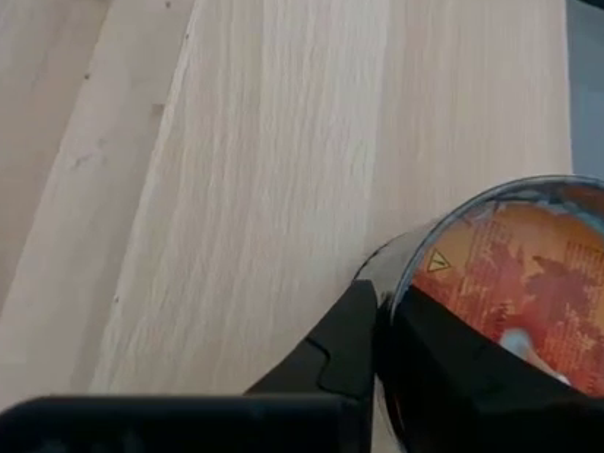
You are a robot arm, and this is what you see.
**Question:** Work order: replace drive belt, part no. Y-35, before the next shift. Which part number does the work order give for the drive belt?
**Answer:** Y-35

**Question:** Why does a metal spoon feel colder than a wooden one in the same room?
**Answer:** Metal conducts heat away from your hand faster than wood does.

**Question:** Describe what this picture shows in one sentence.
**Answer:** A black gripper is at a round, glass-like container with a leaf-patterned label, above a pale wooden surface.

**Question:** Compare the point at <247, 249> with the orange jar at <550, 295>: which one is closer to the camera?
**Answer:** the orange jar at <550, 295>

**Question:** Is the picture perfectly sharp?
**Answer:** No, it looks a little soft and blurry.

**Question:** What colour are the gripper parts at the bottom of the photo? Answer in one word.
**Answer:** Black

